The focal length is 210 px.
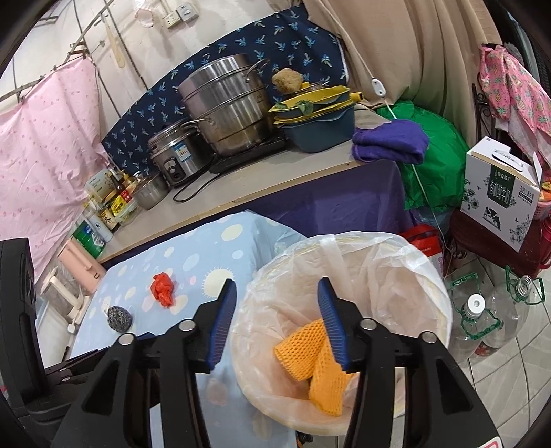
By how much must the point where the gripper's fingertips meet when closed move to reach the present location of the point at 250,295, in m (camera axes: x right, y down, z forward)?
(-0.037, 0.050, 0.147)

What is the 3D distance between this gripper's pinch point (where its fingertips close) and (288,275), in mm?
186

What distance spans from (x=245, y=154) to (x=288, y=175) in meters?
0.230

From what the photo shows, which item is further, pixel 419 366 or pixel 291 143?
pixel 291 143

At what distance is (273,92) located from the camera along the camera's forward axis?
29.73 inches

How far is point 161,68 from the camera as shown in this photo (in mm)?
787

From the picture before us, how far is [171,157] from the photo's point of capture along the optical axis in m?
0.764

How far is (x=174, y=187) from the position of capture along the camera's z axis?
3.077 feet

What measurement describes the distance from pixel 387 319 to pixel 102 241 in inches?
48.18

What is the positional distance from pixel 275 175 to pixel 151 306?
43.4cm

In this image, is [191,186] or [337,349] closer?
[337,349]

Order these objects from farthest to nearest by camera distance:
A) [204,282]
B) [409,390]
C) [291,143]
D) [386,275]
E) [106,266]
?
[106,266]
[291,143]
[204,282]
[386,275]
[409,390]

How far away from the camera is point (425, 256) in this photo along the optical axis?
0.206 m

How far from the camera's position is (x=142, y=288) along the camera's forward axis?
0.452 metres

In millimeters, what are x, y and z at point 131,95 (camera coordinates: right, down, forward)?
(-881, -822, 869)

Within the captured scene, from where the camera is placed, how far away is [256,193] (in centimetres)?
50.5

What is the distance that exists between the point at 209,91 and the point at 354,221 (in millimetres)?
627

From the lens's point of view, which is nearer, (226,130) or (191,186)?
(226,130)

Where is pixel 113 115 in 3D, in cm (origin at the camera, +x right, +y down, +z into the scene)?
(-106.8, -75.7, 93.2)

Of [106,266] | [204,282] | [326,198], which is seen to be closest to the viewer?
[204,282]

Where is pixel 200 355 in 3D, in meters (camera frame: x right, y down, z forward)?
(-0.028, 0.045, 0.064)

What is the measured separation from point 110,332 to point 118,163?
1.186 m

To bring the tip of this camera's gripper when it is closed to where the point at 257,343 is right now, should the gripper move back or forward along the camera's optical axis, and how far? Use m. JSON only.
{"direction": "forward", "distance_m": 0.127}

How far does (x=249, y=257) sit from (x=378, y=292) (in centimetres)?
23.8

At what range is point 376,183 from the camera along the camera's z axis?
574 millimetres

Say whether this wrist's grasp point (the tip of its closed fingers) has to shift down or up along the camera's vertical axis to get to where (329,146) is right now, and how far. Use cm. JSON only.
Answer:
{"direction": "up", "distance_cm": 26.6}

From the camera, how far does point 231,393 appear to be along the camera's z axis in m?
0.211
